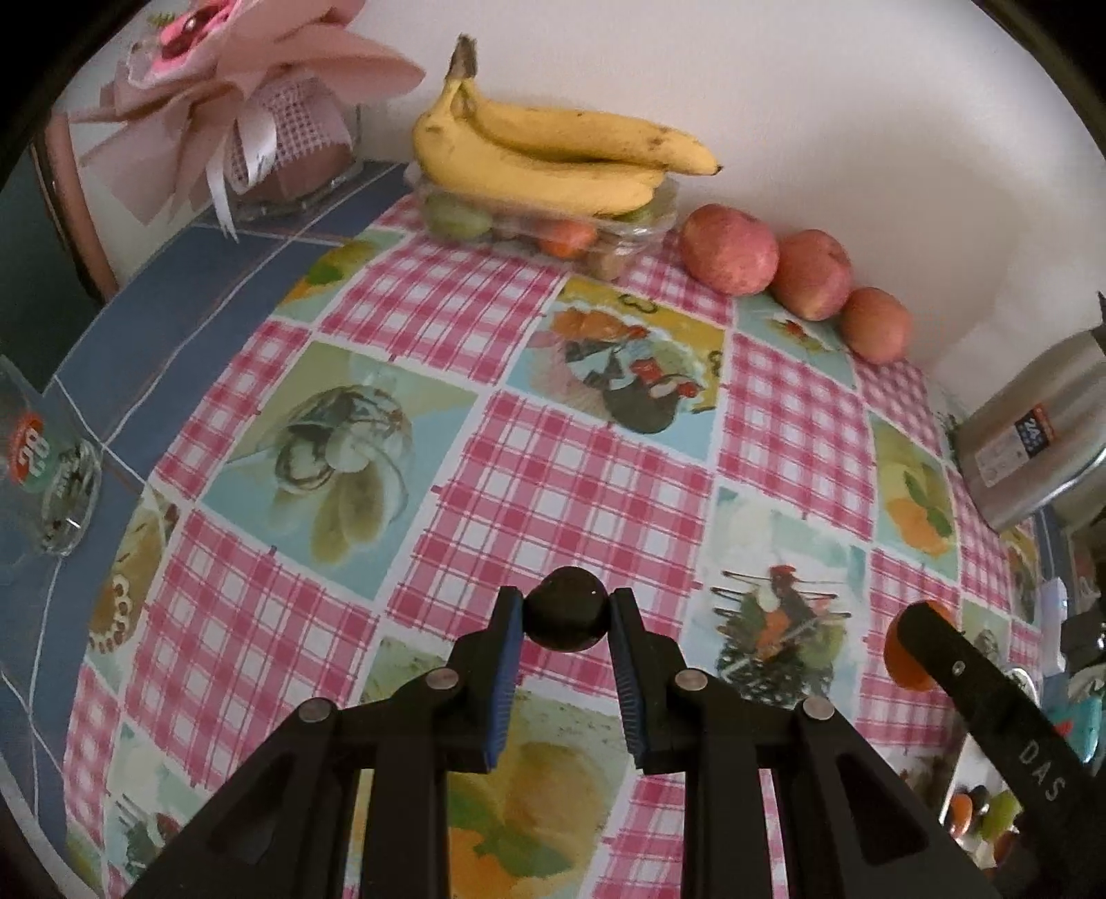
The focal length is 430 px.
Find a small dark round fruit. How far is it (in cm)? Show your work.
Location: (567, 609)
Opposite edges: (567, 566), (567, 653)
Size in the image = 653 - 566 = 87 px
Physical size ≈ 2.6 cm
Depth = focal length · physical size / size in the image = 430 · 2.6 / 87 = 12.9 cm
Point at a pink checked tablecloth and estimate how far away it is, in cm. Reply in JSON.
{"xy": [567, 484], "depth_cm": 20.1}
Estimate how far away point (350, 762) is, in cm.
5.8
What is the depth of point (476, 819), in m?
0.130
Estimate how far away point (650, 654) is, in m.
0.084
